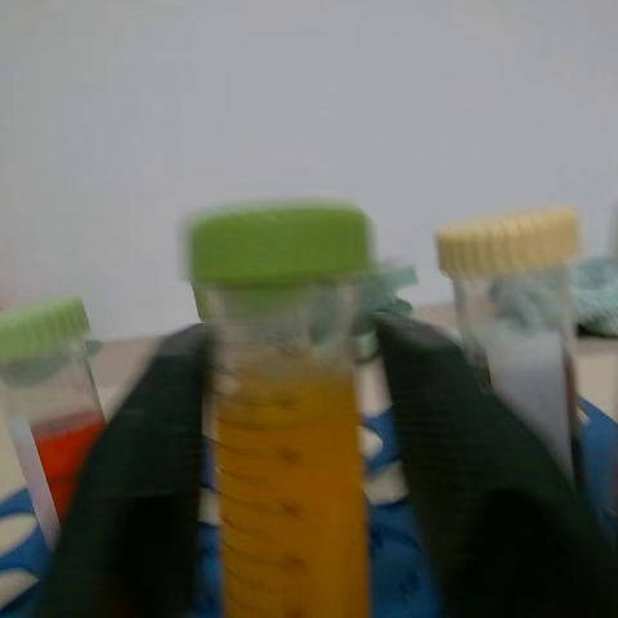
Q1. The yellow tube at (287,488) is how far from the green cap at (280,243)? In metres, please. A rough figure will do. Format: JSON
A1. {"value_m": 0.04}

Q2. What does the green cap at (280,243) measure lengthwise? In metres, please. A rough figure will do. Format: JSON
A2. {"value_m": 0.03}

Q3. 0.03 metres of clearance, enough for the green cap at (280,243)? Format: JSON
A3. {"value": true}

